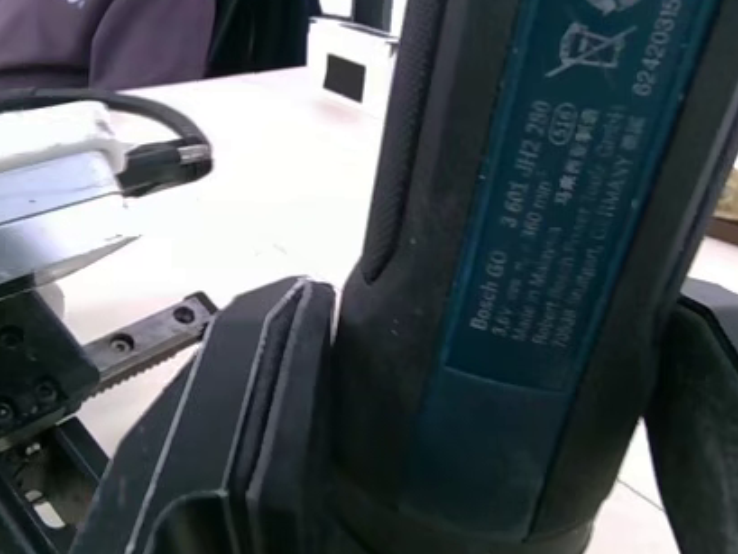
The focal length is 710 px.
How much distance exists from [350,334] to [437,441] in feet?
0.05

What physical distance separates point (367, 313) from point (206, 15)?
92.6 cm

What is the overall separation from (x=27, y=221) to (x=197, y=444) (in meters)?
0.07

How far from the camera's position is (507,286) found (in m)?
0.07

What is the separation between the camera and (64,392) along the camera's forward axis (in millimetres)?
147

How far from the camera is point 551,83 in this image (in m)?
0.06

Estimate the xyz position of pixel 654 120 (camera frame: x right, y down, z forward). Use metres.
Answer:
(0.025, -0.014, 0.061)

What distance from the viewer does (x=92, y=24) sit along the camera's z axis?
2.871 feet

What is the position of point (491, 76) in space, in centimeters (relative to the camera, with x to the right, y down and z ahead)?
(1.1, -1.7, 6.1)

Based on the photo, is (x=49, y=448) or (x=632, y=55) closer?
(x=632, y=55)

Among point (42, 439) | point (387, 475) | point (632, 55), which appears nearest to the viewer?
point (632, 55)

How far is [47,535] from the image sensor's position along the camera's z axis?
0.14 m

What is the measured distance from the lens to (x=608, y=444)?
0.08 metres

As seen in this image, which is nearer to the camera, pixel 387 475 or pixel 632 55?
pixel 632 55

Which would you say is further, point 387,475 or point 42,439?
point 42,439

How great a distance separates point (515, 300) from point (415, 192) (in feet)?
0.05

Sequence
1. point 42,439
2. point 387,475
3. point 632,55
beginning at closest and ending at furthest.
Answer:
point 632,55 < point 387,475 < point 42,439

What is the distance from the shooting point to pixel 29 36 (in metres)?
0.89

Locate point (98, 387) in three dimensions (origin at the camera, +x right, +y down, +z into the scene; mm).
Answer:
(-62, 25, 162)

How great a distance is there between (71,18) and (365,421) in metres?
0.94

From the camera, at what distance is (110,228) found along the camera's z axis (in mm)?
119

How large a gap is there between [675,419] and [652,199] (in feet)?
0.09

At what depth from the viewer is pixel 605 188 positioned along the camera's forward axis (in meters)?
0.06
